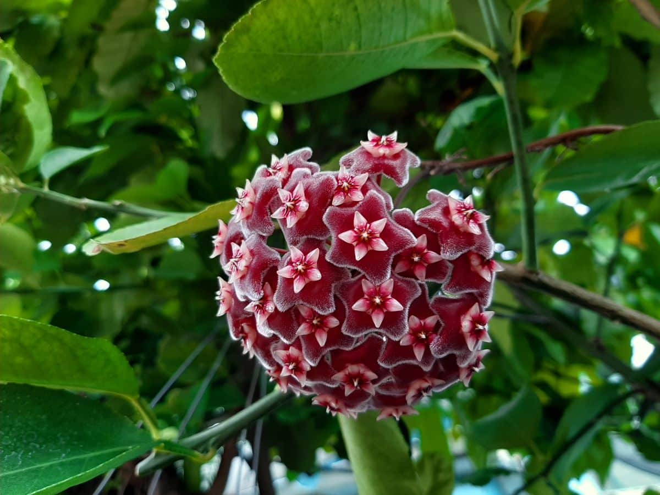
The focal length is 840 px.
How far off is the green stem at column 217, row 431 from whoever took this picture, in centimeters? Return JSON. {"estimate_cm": 22.7}
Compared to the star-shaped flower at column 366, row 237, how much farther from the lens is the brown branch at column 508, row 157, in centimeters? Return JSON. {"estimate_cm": 5.6}
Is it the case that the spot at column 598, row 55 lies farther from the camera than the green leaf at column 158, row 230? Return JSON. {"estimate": true}
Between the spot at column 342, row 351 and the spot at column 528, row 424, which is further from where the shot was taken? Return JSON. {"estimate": "spot at column 528, row 424"}
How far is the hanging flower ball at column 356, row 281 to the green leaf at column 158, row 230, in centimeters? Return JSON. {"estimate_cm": 5.3}
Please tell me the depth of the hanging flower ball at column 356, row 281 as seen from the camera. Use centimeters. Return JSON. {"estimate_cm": 19.1}
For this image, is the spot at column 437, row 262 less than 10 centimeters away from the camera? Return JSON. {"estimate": false}
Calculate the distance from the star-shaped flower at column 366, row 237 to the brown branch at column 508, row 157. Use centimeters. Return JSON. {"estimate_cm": 7.4}
